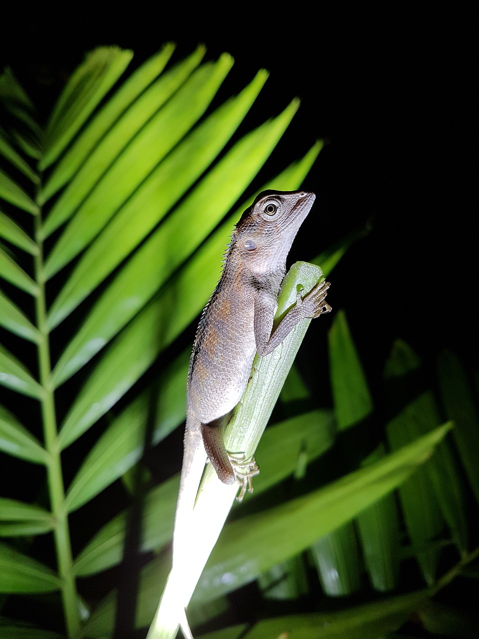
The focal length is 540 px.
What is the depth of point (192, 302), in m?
0.183
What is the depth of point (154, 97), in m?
0.203
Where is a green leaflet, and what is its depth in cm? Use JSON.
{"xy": [153, 327], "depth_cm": 18.2}
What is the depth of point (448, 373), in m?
0.227
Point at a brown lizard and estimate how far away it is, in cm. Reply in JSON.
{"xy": [241, 333], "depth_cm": 20.0}
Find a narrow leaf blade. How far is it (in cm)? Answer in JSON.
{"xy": [106, 120], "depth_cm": 20.8}
